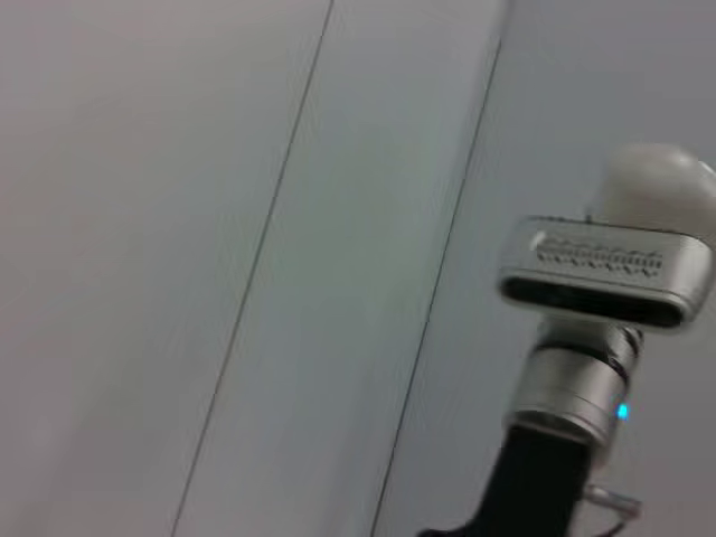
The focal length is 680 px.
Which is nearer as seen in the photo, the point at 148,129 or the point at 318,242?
the point at 148,129

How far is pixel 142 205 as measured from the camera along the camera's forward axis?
51.8cm

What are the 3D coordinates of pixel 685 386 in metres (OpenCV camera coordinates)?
(0.387, 0.133, 0.795)

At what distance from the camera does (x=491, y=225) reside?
94.7cm

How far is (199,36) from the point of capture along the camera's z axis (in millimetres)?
538

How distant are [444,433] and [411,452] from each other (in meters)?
0.05

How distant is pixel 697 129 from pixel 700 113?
0.069ft

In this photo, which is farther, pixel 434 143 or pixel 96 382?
pixel 434 143

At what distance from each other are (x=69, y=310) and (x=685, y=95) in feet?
2.51

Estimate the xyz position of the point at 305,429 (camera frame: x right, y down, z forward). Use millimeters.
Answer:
(-49, 175, 758)

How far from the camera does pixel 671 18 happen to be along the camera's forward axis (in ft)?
2.95

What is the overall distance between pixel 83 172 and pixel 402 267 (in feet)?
1.57

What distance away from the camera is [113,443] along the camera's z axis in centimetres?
54.2

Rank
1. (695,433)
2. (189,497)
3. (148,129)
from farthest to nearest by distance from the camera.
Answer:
(695,433)
(189,497)
(148,129)

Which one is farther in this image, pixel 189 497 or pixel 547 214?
pixel 547 214

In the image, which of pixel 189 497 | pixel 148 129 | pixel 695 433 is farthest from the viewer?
pixel 695 433

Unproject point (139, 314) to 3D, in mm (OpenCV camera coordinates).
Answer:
(-165, 34, 535)

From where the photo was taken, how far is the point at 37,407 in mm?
481

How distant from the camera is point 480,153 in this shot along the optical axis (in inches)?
38.81

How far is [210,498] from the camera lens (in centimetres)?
65.1

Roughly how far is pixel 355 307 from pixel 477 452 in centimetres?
26.9

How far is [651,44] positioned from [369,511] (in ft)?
2.36

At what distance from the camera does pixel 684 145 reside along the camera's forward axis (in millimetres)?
848
